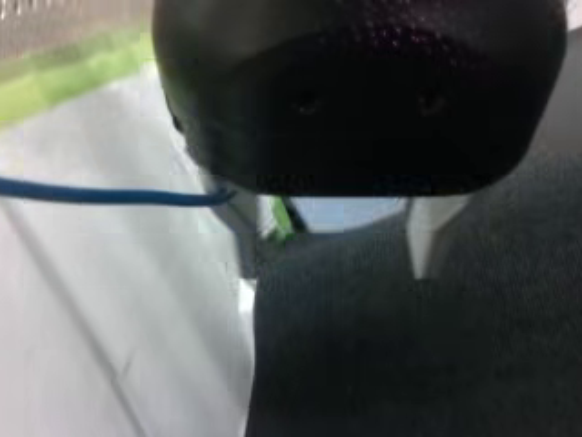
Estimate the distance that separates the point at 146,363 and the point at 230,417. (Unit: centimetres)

14.0

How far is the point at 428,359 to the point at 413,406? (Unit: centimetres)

5.2

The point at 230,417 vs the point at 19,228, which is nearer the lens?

point at 19,228

